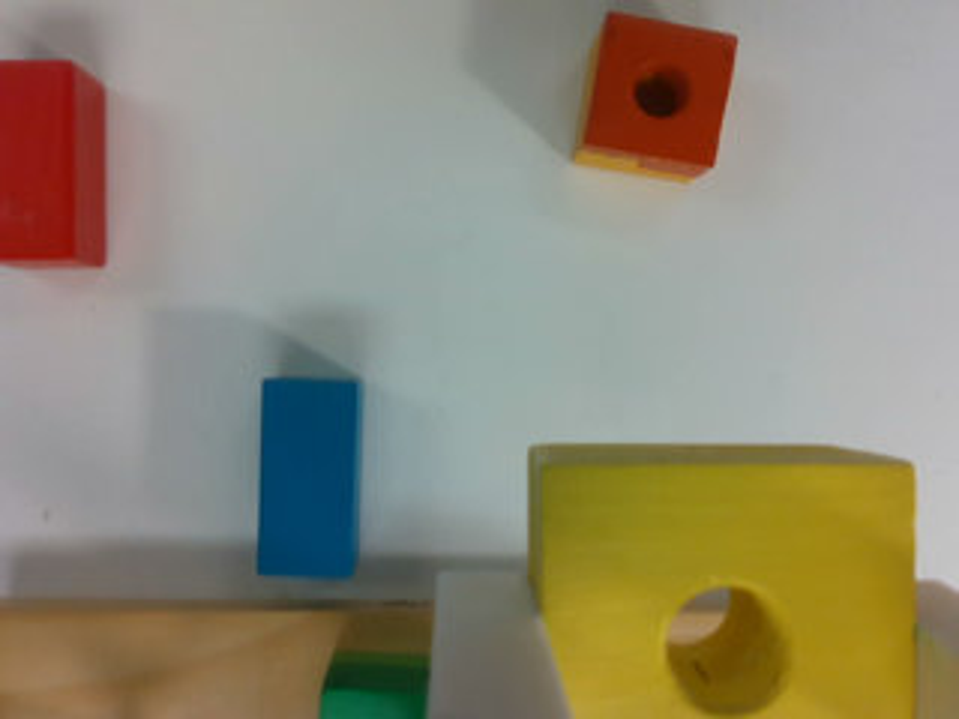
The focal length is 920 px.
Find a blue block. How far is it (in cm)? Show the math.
Location: (310, 414)
Edges: (307, 576), (312, 382)
Size in pixels = √((312 − 307)² + (576 − 382)²) = 194 px
Physical size ≈ 5.9 cm
Depth = focal length × physical size ÷ size in pixels = 920 × 5.9 ÷ 194 = 28.0 cm
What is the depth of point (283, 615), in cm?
29.2
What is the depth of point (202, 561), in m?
0.306
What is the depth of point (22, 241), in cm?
27.7
